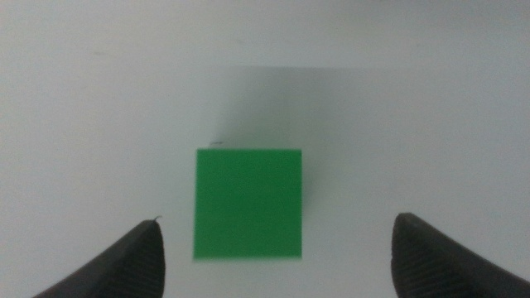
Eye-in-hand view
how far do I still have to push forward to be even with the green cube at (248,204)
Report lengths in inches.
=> Still 2.0 in.
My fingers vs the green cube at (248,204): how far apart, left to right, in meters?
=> Maybe 0.012 m left.
